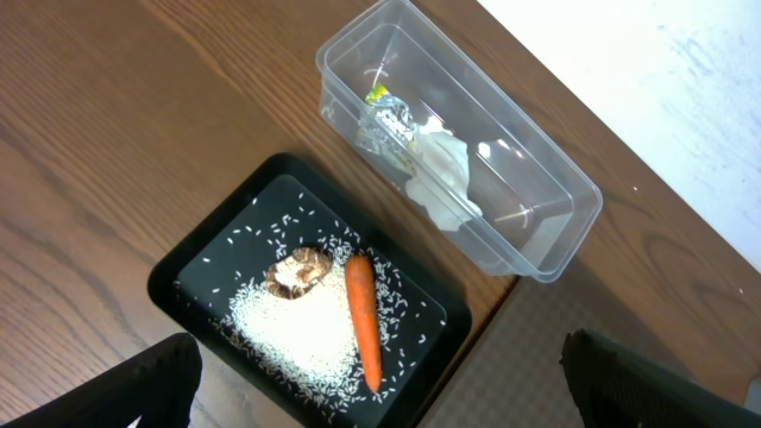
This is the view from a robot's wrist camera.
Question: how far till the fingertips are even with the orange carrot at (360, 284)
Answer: About 9.7 inches.

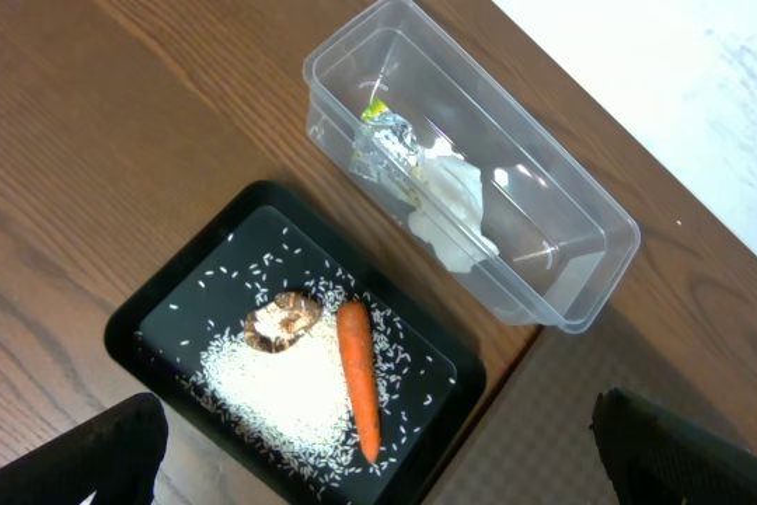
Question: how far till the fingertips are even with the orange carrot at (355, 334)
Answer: About 9.7 inches.

